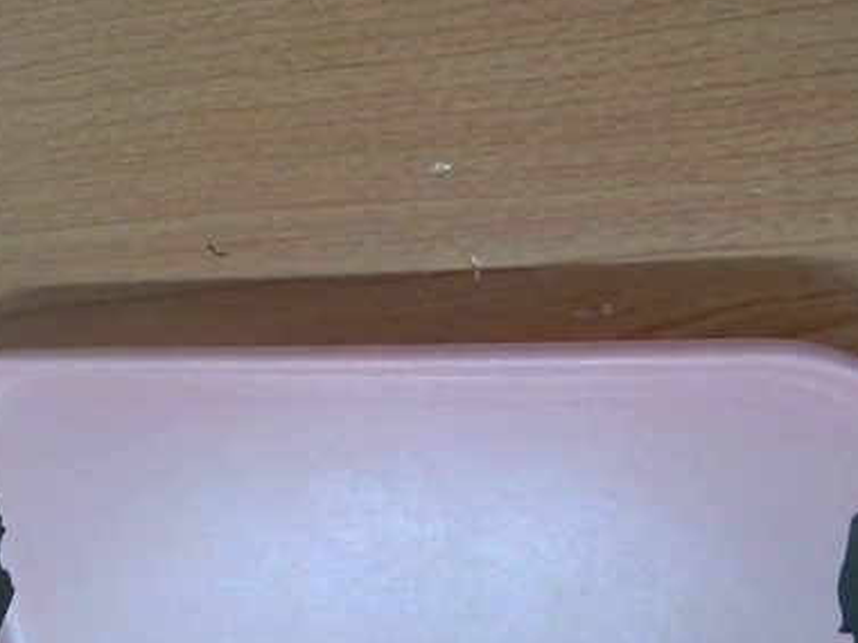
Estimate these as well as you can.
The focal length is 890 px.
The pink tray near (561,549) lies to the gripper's right.
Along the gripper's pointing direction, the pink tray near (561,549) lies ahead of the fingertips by 57 millimeters.
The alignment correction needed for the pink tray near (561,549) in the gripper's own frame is 26 millimeters to the right and 63 millimeters down.
